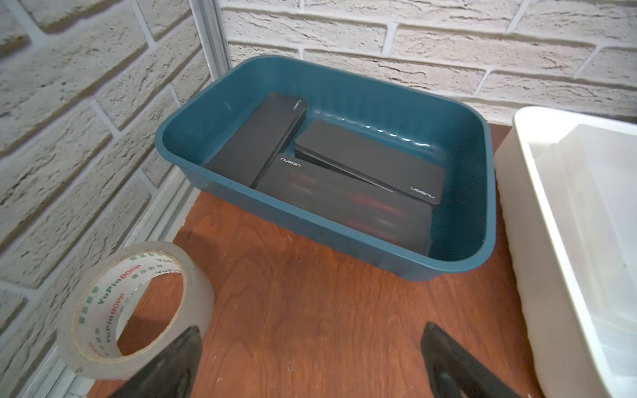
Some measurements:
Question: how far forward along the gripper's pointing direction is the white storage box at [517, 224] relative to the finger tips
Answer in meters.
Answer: 0.15 m

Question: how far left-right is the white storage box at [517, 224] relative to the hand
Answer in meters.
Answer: right: 0.23 m

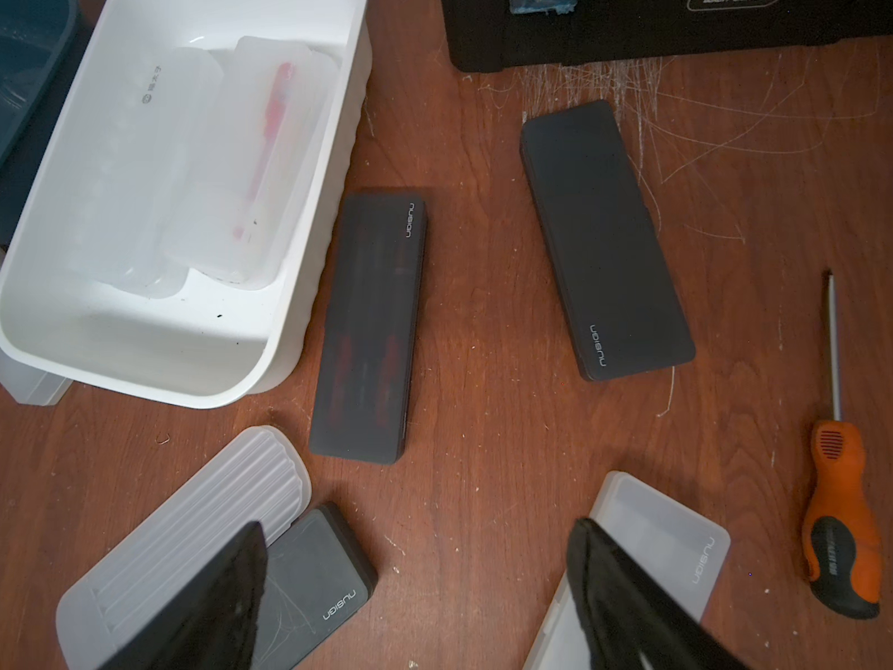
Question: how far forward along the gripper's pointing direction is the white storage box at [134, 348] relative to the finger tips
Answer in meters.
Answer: 0.22 m

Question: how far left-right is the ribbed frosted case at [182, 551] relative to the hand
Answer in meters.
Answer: left: 0.18 m

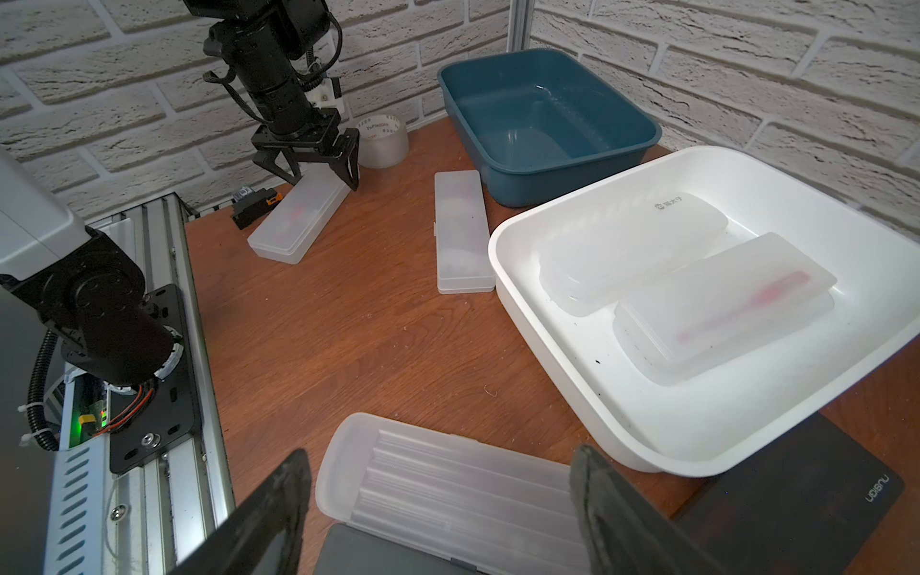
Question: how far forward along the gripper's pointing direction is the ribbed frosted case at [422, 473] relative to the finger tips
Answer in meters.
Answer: 0.10 m

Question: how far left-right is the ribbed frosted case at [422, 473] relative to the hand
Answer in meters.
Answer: left: 0.02 m

